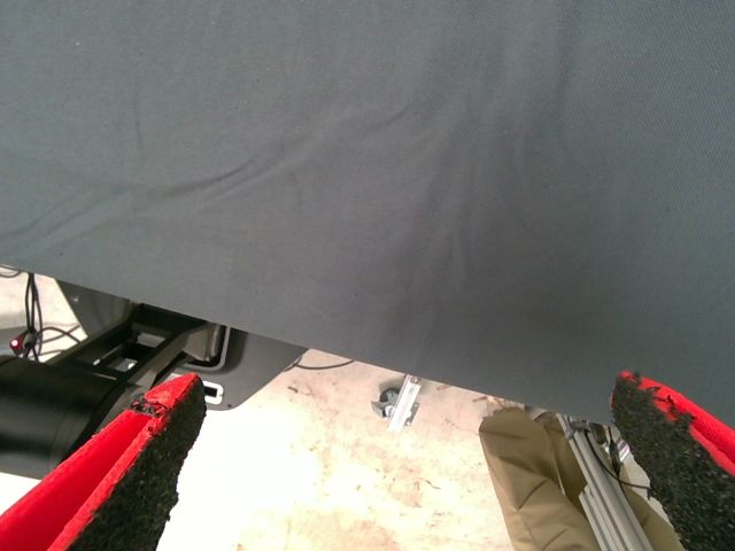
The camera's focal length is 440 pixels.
Prompt: Relative to the camera, is the surface at column 234, row 150 farther off than the surface at column 419, row 420?
Response: No

Prompt: Give me the range from the camera to the surface at column 111, row 136. Use a full sentence.
Response: From the viewpoint of this photo, the surface at column 111, row 136 is 0.21 m away.

Prompt: How far are the surface at column 419, row 420 and the surface at column 277, row 429 from each other? Use a full sentence.
Response: Measured in 3D, the distance from the surface at column 419, row 420 to the surface at column 277, row 429 is 0.46 m.

Prompt: Report the depth value at the surface at column 322, row 522. Use a full sentence.
Response: Measured from the camera, the surface at column 322, row 522 is 1.59 m away.

Prompt: Let me check the distance from the surface at column 448, row 474 to the surface at column 322, row 522. Use a full sentence.
Response: The estimated distance from the surface at column 322, row 522 to the surface at column 448, row 474 is 0.51 m.

